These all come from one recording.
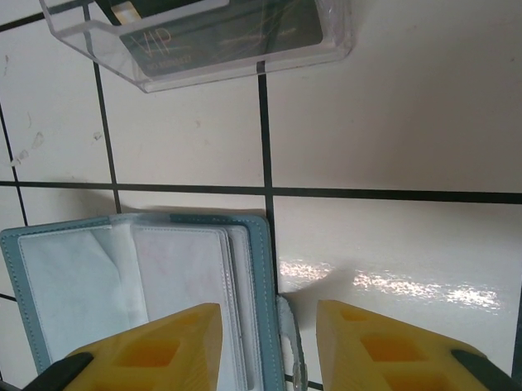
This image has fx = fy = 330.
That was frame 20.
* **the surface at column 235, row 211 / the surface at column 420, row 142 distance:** 8.7 centimetres
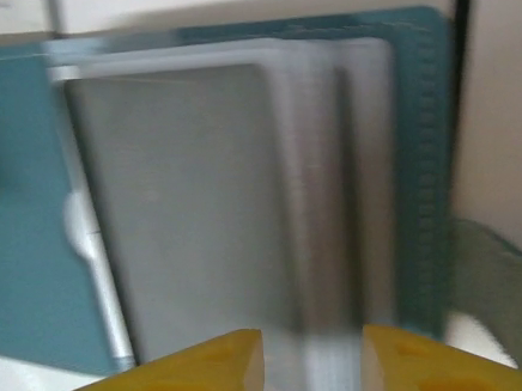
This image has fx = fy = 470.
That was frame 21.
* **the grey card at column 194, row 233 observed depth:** 11.3 centimetres
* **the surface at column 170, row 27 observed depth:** 11.0 centimetres
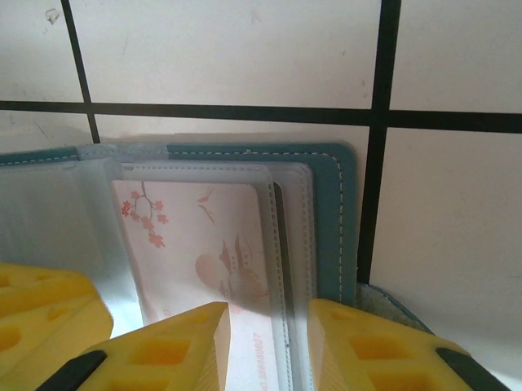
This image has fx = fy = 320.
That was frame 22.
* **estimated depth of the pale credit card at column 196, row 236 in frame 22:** 9.8 centimetres
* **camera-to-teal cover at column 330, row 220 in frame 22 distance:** 8.6 centimetres
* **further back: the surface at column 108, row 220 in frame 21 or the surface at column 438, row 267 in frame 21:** the surface at column 108, row 220 in frame 21
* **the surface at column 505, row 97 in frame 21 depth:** 8.2 centimetres
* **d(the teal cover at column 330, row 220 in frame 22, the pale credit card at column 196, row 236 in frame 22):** 4.0 centimetres
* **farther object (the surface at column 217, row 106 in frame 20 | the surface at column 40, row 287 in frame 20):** the surface at column 40, row 287 in frame 20
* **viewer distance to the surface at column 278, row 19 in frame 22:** 7.6 centimetres
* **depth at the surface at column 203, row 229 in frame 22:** 9.6 centimetres
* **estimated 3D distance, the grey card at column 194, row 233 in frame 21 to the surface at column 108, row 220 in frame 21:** 2.4 centimetres
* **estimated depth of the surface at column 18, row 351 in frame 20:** 29.1 centimetres
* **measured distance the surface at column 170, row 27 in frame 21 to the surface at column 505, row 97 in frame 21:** 7.4 centimetres
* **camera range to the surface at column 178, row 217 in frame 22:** 9.8 centimetres
